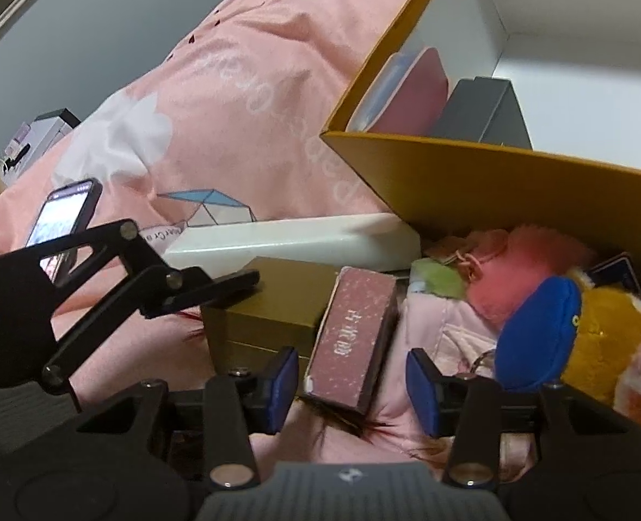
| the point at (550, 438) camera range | 6cm. |
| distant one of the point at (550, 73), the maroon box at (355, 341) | The point at (550, 73). |
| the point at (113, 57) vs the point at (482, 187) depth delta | 93cm. |
